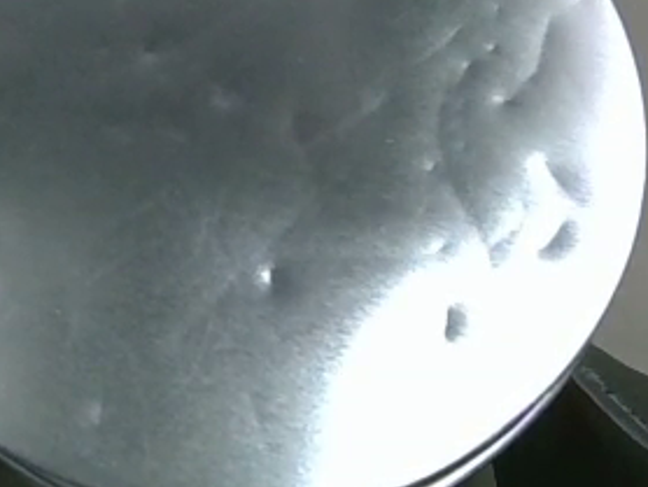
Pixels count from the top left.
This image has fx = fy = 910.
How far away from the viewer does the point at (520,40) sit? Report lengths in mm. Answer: 93
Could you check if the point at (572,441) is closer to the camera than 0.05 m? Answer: No.
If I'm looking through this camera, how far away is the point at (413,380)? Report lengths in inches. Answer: 3.3
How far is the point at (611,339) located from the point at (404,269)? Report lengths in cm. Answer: 8.3
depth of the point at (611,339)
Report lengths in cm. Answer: 15.7
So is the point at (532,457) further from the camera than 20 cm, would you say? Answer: No.
